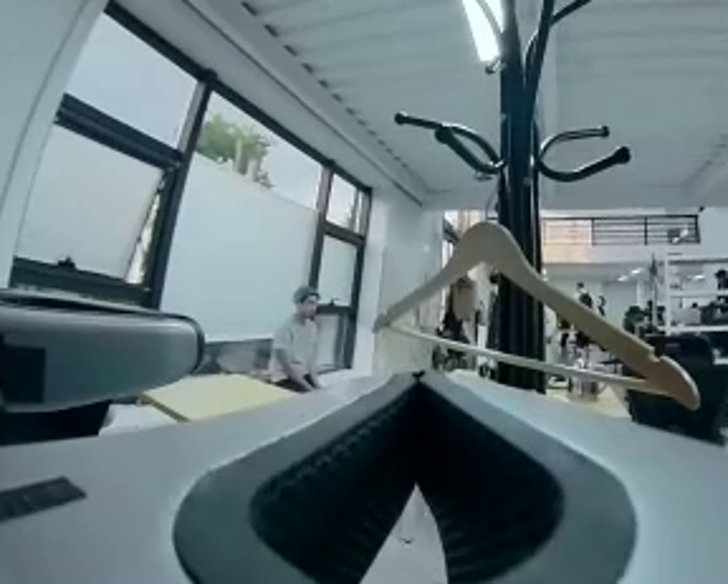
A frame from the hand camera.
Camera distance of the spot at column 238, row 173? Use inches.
Roughly 107.0 inches.
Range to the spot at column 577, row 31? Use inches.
Roughly 65.9 inches.
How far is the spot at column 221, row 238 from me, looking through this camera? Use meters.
Roughly 2.712 meters.
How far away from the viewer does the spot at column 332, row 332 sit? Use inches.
Roughly 164.0 inches.
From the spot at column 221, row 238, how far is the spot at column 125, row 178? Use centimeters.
Roughly 82.3 centimeters.
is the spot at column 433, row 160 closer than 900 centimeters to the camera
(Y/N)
Y.
